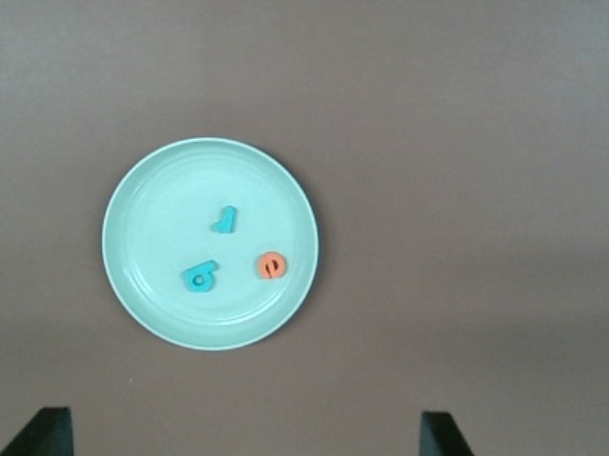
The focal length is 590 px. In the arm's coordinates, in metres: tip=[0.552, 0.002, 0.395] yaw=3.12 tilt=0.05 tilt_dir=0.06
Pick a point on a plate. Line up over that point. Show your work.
Plate: pixel (211, 229)
Spot straight below the gripper: (297, 224)
Error right in the image: about -0.082 m
Error up in the image: about -0.006 m
Image right, in the arm's axes = (cos(yaw), sin(yaw)) = (cos(3.12), sin(3.12)) = (-1.000, 0.022)
Image up, in the arm's axes = (-sin(yaw), cos(yaw)) = (-0.022, -1.000)
Move = error right * image right + error up * image up = -0.082 * (-1.000, 0.022) + (-0.006) * (-0.022, -1.000) = (0.082, 0.004) m
New position = tip + move = (0.552, 0.002) + (0.082, 0.004) = (0.634, 0.006) m
Distance to move = sqrt(0.082^2 + 0.004^2) = 0.082 m
Lined up to begin with (within 0.02 m)? 0.082 >= 0.02, so no
